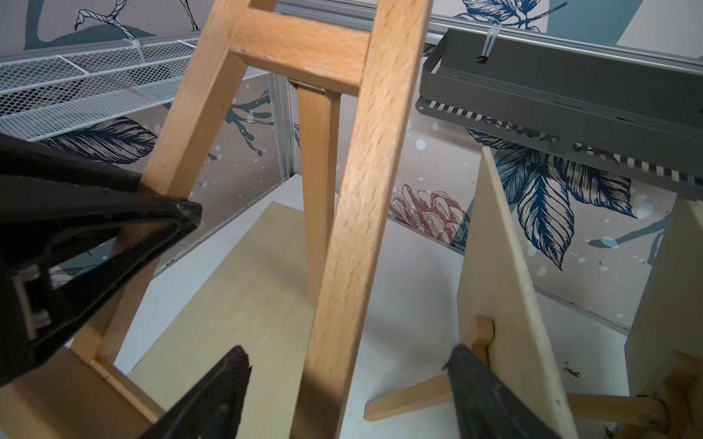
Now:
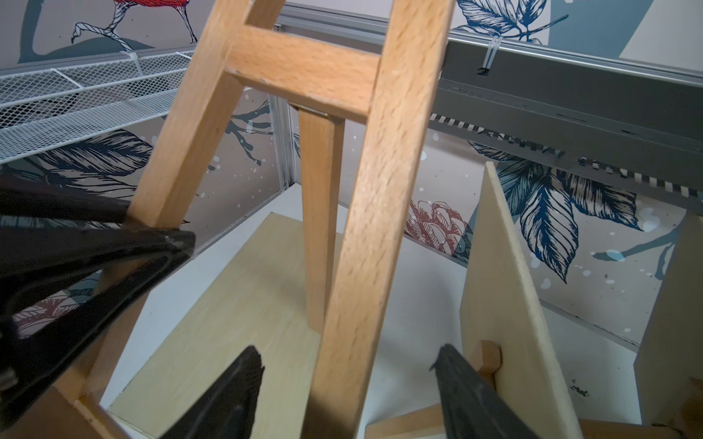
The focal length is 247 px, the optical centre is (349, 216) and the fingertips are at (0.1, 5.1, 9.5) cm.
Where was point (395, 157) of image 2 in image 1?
[383, 120]
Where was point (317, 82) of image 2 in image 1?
[315, 58]
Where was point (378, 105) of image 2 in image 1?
[368, 75]
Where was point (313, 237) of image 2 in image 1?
[314, 221]
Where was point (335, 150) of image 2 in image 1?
[332, 126]
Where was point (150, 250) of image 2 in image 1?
[162, 216]
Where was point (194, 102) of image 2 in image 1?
[202, 79]
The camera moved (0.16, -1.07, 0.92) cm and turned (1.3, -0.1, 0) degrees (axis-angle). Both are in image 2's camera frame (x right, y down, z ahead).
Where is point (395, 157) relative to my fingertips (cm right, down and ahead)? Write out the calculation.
Same point in image 1: (383, 120)
Lens distortion: small, but non-square pixels can throw off triangulation
Depth by eye: about 7.8 cm
Right of the camera = (x - centre x) * depth / focal length = (395 - 349) * 7.8 / 247 = 1.5 cm
Down from the camera = (y - centre y) * depth / focal length = (157 - 216) * 7.8 / 247 = -1.9 cm
Offset = (right, down, depth) - fingertips = (1.5, -1.9, 7.8) - (0.1, 5.1, 9.5) = (1.4, -7.0, -1.7) cm
Would closing now pinch that exact spot? no
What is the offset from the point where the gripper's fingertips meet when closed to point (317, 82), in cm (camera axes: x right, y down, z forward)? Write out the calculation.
Same point in image 1: (315, 58)
Lens distortion: small, but non-square pixels can throw off triangulation
Depth by eye: about 8.7 cm
Right of the camera: about -1.1 cm
Down from the camera: about -4.4 cm
Offset = (right, down, depth) - fingertips = (-1.1, -4.4, 8.7) - (0.1, 5.1, 9.5) = (-1.2, -9.5, -0.8) cm
Would closing now pinch that exact spot? no
